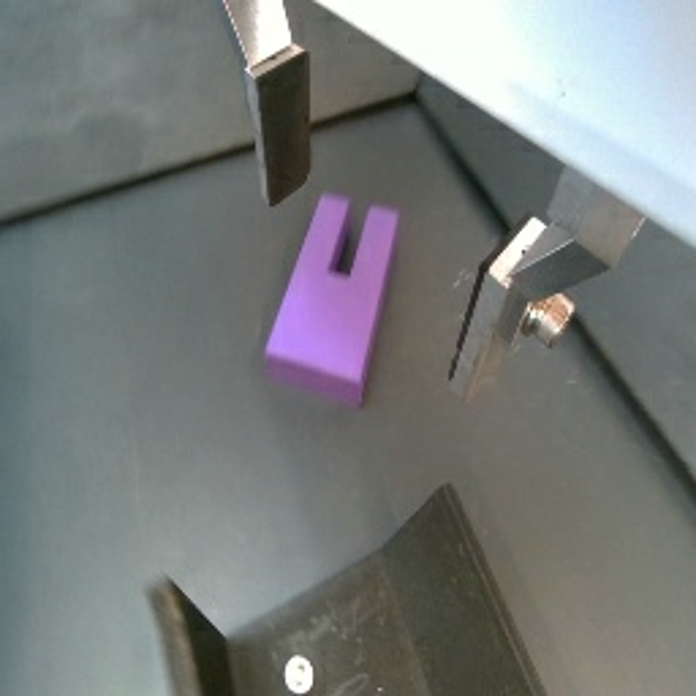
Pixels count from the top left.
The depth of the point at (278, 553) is 19.5 cm.
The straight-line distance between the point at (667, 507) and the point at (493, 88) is 20.5 cm.
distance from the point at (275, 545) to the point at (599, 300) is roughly 20.1 cm
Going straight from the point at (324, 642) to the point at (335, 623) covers 0.7 cm.
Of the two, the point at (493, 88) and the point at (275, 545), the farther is the point at (275, 545).
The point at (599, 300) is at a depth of 23.7 cm.
